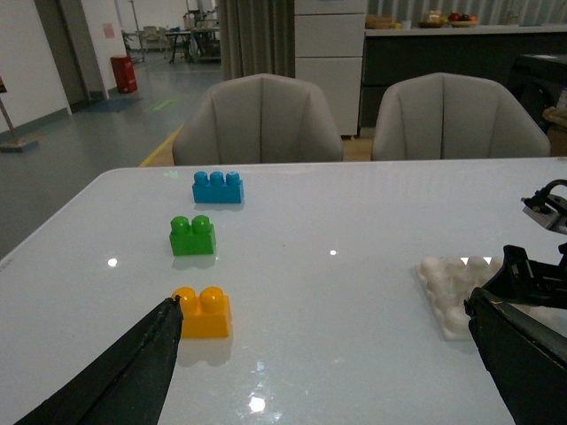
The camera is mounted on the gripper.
A string stretched from the spot at (278, 254) to the spot at (220, 211) would measure seven inches.
In the real scene, the spot at (400, 128) and the spot at (368, 297) are separated by twenty-seven inches, point to point.
The straight-line distance between the spot at (299, 166) and the spot at (231, 135) is eleven inches.
Of the spot at (368, 297) and the spot at (231, 135), the one with the larger depth is the spot at (231, 135).
